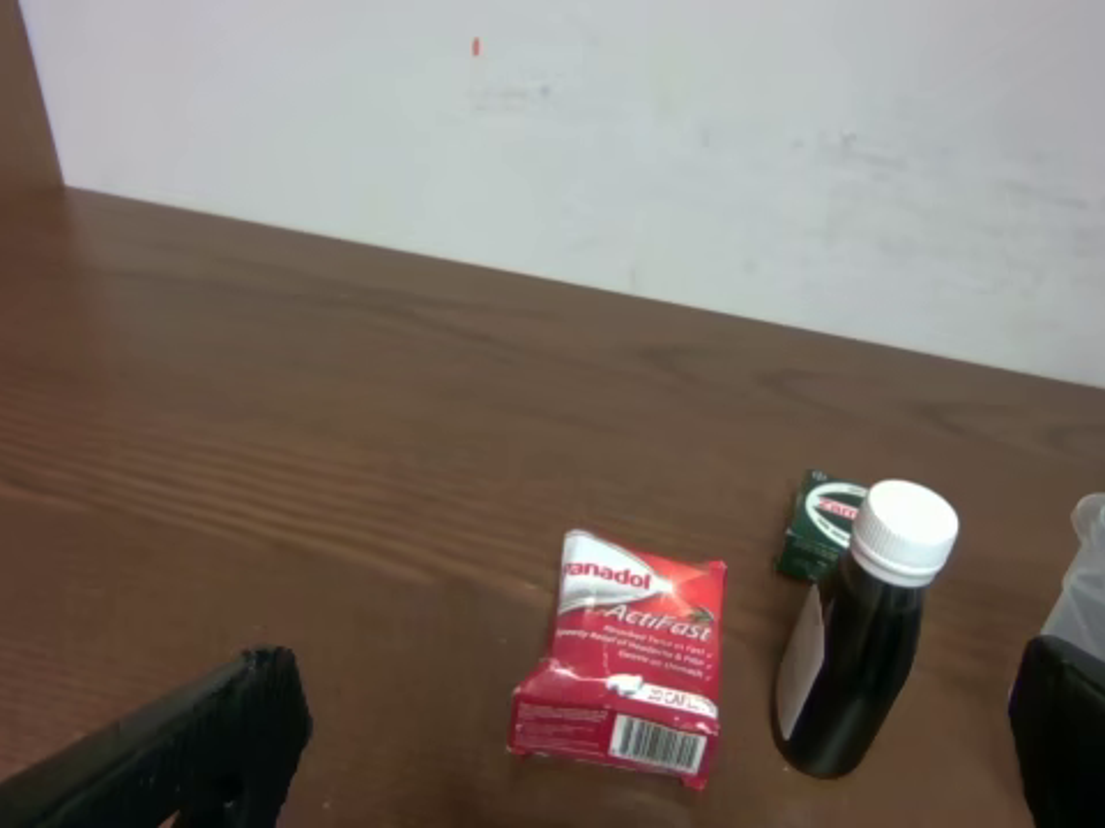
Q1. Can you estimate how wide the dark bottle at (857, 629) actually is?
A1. 1.5 in

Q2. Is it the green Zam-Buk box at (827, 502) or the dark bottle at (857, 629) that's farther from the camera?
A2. The green Zam-Buk box

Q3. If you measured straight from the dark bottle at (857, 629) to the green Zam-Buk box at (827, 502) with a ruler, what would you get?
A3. 5.5 in

